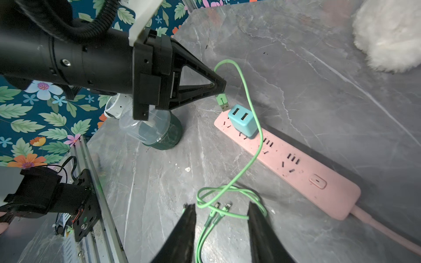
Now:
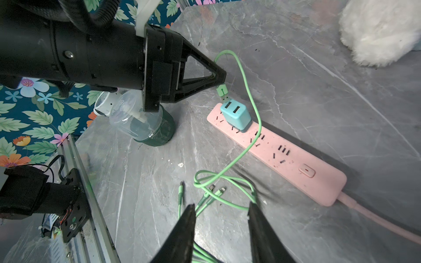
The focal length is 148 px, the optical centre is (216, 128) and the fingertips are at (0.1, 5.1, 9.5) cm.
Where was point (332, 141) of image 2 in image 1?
[344, 150]
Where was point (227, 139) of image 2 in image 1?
[234, 144]
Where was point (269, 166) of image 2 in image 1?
[278, 174]
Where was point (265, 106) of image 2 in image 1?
[274, 111]
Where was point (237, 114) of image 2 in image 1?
[245, 121]
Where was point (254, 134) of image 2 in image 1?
[262, 141]
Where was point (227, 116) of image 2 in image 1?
[234, 123]
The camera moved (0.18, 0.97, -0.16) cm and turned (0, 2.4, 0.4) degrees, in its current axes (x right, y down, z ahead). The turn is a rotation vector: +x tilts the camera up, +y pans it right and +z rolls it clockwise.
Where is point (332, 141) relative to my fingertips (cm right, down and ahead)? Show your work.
In image 1: (344, 150)
Lens distortion: small
With the camera's turn undone = (344, 150) rotated by (0, -2.4, -0.4) degrees = (334, 148)
Disparity in y = 148 - 141 = 7 px, too small to triangulate
Depth by eye ≈ 21.6 cm
Right of the camera ≈ 16.8 cm
Down from the camera ≈ 1.8 cm
From the fingertips = (right, down, depth) - fingertips = (16.8, 1.8, 21.6) - (0.1, 5.1, 9.5) = (16.7, -3.3, 12.1) cm
Is that point where the fingertips would close? no
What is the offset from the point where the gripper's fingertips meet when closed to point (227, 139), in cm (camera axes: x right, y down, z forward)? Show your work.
In image 1: (234, 144)
Lens distortion: small
With the camera's turn undone = (234, 144) rotated by (0, -2.4, -0.4) degrees = (228, 144)
Disparity in y = 144 - 139 = 5 px, too small to triangulate
Depth by eye ≈ 29.1 cm
Right of the camera ≈ 2.0 cm
Down from the camera ≈ 2.1 cm
From the fingertips = (right, down, depth) - fingertips = (2.0, 2.1, 29.1) - (0.1, 5.1, 9.5) = (1.9, -3.0, 19.6) cm
Is that point where the fingertips would close? no
